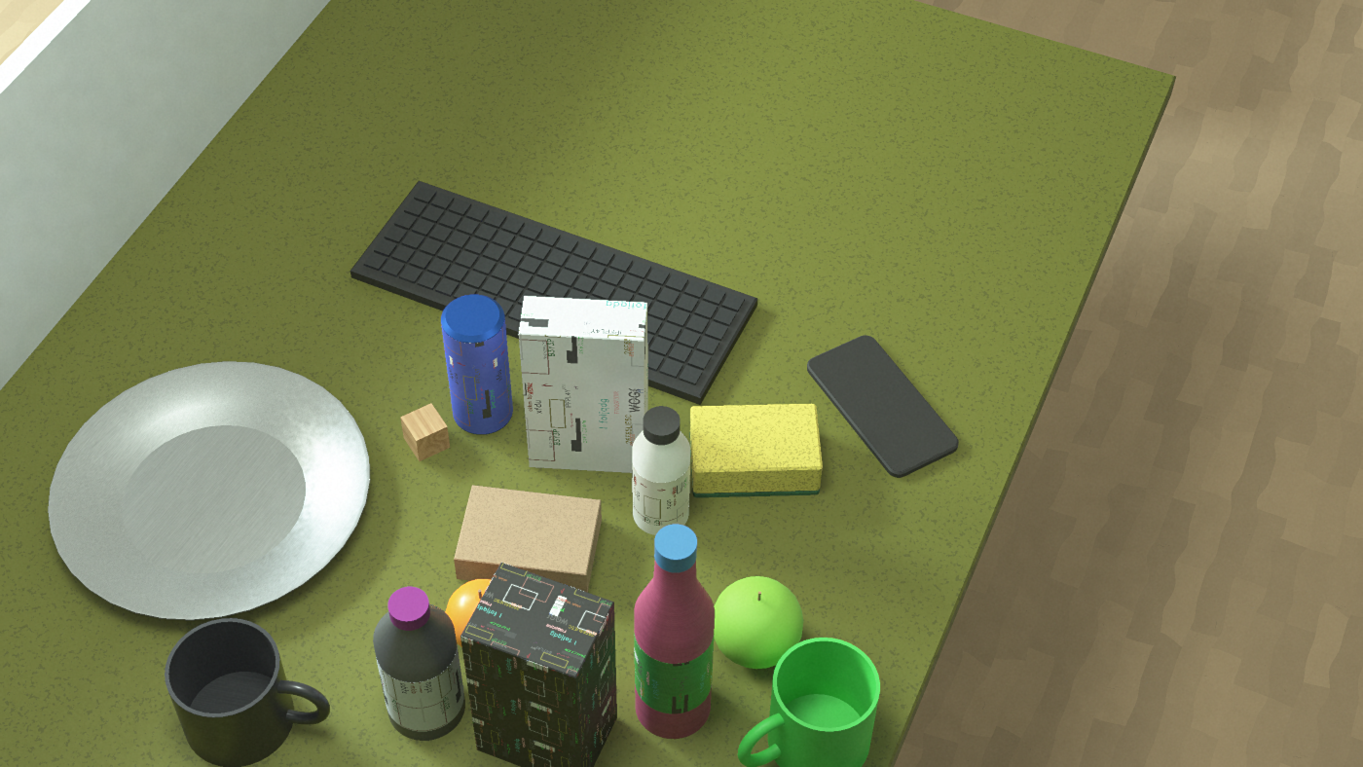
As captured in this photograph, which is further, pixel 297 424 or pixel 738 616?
pixel 297 424

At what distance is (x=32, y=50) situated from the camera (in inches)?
64.66

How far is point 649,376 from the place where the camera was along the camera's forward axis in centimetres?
175.0

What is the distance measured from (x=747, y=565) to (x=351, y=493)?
339 mm

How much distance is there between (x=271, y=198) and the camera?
190.1 cm

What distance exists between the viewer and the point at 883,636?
1.600 m

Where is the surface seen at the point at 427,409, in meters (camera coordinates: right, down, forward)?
(-0.220, 0.022, 1.703)

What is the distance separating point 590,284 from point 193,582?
1.487 ft

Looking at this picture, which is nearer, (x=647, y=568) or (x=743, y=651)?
(x=743, y=651)

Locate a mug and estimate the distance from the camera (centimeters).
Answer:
(229, 682), 156.1 centimeters

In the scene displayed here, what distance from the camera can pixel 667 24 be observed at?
6.779 feet

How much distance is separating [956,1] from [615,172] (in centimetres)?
127.7

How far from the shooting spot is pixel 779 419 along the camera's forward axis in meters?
1.689

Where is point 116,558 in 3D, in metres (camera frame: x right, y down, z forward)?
(-0.469, 0.145, 1.627)

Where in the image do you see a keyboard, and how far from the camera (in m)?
(553,262), 1.830 m

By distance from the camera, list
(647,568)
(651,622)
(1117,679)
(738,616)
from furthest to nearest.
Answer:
(1117,679) > (647,568) > (738,616) > (651,622)

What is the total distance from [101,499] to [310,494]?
175 millimetres

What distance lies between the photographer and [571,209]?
74.66 inches

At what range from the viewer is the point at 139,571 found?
162.0cm
